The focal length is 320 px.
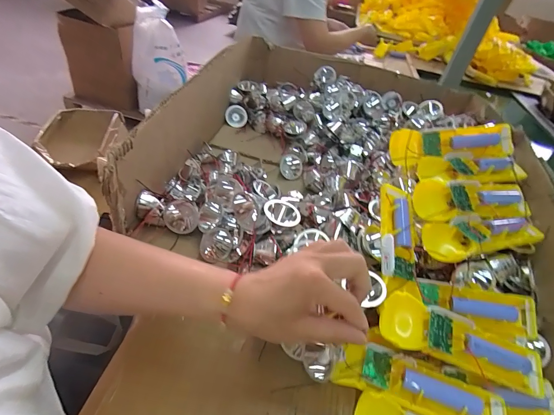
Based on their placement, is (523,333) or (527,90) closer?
(523,333)

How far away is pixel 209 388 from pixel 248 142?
42.9 cm

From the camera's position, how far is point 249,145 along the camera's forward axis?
0.60 m

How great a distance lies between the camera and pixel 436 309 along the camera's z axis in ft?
1.01

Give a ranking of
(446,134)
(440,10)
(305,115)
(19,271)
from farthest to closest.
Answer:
1. (440,10)
2. (305,115)
3. (446,134)
4. (19,271)

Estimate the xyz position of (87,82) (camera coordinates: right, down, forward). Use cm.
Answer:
(-86.9, -57.1, 145.3)

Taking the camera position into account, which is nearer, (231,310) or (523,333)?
(231,310)

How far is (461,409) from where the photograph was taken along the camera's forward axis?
273 mm

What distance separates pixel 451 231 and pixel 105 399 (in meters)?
0.38

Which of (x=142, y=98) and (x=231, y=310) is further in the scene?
(x=142, y=98)

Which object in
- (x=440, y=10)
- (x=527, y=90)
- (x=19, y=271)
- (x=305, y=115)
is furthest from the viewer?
(x=440, y=10)

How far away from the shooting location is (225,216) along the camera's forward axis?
40.6cm

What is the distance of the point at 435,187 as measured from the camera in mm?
377

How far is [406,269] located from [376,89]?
44.7 centimetres

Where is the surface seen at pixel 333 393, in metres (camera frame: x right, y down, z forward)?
(0.056, 0.183, 0.312)

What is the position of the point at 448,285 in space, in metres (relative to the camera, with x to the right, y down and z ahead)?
(0.187, 0.085, 0.346)

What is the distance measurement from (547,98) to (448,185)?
0.87 metres

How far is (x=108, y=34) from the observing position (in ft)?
4.24

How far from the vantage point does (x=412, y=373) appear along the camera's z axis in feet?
0.95

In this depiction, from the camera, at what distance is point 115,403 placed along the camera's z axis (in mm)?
280

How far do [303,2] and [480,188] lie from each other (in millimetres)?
673

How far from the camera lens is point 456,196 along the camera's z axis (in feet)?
1.20

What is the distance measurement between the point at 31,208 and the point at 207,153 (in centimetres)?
31.3
